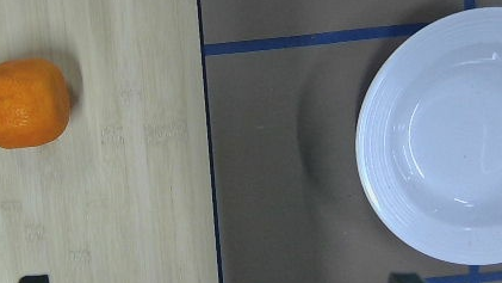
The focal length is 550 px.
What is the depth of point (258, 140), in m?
0.503
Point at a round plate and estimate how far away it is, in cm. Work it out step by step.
Position in the image: (452, 130)
Opposite edges: (453, 16), (453, 262)
Size in the image = 262 - 16 = 246 px
Actual size: about 21.6 cm
Distance = focal length * actual size / size in the image = 550 * 21.6 / 246 = 48.3 cm
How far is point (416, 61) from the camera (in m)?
0.464
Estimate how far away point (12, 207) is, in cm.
49.9
